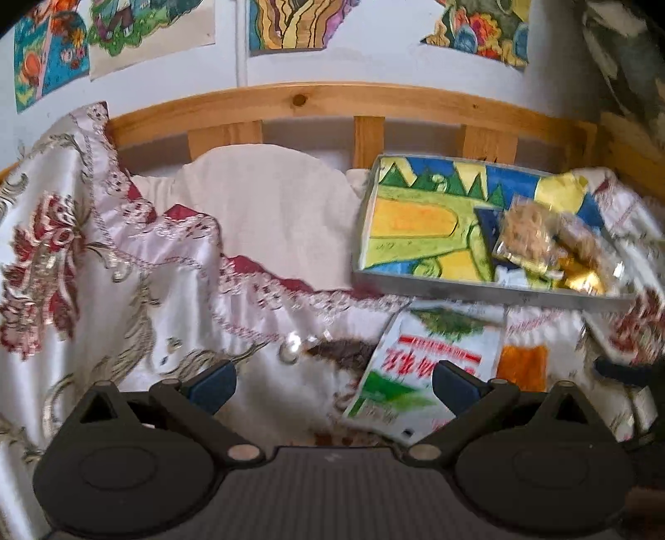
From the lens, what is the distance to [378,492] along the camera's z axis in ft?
0.156

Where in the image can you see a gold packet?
(582, 283)

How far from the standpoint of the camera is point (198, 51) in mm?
358

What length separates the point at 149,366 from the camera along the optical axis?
0.188 m

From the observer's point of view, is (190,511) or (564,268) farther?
(564,268)

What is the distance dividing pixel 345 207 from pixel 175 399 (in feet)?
1.232

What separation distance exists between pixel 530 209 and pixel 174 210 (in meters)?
0.418

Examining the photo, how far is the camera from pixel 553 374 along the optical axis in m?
0.226

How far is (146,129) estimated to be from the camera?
373 mm

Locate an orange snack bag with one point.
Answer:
[524,366]

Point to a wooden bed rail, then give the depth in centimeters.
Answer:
(333, 104), 39.7 centimeters

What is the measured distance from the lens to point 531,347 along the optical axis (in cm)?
25.4

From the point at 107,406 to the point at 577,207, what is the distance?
56.4cm

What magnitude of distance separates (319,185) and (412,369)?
30.6 centimetres

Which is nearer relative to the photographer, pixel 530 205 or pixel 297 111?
pixel 530 205

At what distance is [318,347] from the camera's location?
262 mm

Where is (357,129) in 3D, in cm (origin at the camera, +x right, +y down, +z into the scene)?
(3.4, -24.4, 42.7)

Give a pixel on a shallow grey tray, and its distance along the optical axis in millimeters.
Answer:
(478, 289), 284 millimeters

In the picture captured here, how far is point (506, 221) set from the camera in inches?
12.89

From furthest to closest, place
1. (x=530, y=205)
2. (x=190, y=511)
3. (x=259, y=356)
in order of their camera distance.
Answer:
(x=530, y=205)
(x=259, y=356)
(x=190, y=511)

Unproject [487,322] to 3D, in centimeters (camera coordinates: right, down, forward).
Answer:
(12.7, 2.8, 23.4)

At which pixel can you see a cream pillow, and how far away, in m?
[266,208], 0.373 m
